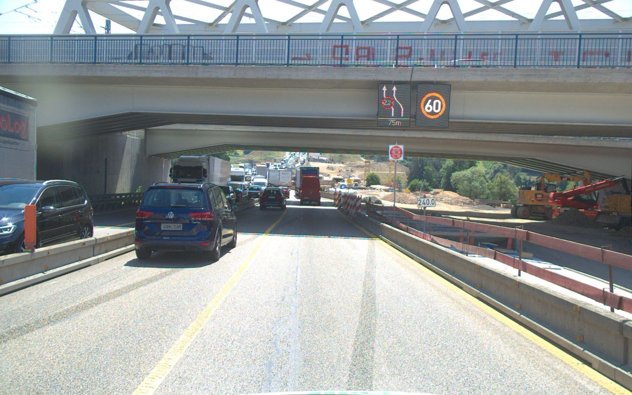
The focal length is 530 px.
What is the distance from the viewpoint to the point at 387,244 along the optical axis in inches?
656

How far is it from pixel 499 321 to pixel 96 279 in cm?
651

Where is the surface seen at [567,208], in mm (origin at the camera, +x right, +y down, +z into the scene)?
(19897, 1084, 42843)

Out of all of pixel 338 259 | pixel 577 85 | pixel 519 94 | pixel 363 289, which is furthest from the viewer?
pixel 519 94

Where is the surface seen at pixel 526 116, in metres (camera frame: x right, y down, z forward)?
(8.37, -3.01, 21.63)

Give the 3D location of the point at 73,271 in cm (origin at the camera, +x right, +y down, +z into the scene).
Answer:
(-450, 134, 966)

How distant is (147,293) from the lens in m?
8.02

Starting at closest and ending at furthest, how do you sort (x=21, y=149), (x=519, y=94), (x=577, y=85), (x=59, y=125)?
(x=21, y=149), (x=577, y=85), (x=519, y=94), (x=59, y=125)

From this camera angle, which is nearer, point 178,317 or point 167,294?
point 178,317

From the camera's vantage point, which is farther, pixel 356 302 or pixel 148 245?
pixel 148 245

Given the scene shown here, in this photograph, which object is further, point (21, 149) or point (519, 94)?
point (519, 94)

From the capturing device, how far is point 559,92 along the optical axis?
21.7 meters

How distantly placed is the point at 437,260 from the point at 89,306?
689 centimetres

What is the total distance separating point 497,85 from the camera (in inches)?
852

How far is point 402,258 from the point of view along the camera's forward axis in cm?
1289

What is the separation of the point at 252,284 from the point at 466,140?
1789 inches

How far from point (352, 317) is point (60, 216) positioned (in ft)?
23.9

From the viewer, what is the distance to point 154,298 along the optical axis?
758 cm

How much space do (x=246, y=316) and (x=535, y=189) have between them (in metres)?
44.7

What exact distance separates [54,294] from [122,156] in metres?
45.2

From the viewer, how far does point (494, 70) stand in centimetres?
2093

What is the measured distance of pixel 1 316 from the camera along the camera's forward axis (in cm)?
632

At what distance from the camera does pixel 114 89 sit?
26.1 meters
